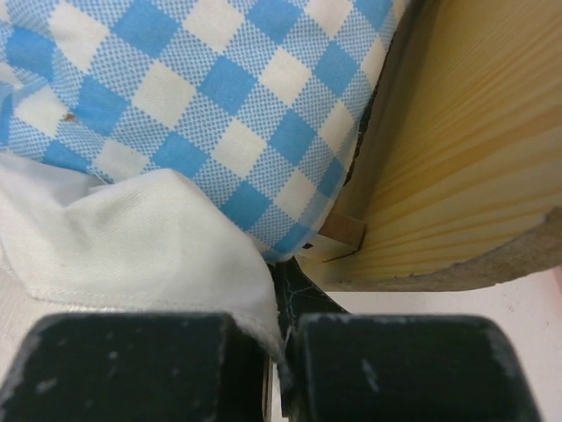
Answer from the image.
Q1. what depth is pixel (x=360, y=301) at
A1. Looks like 0.205 m.

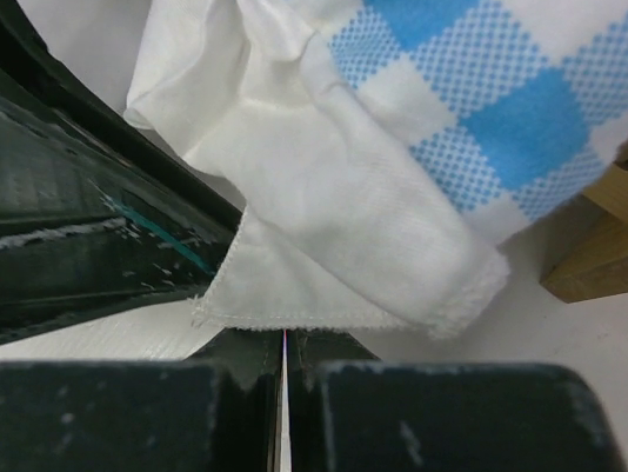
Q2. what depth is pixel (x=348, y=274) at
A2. Looks like 0.062 m.

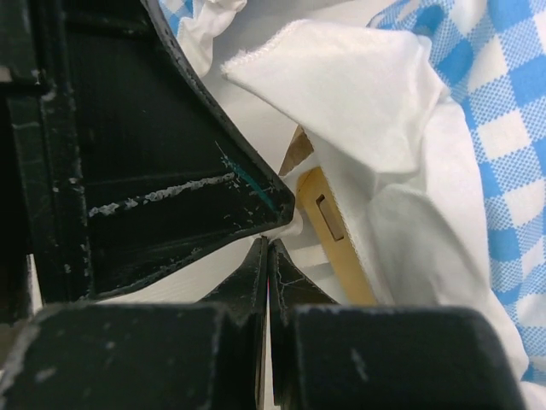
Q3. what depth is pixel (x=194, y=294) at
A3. Looks like 0.203 m.

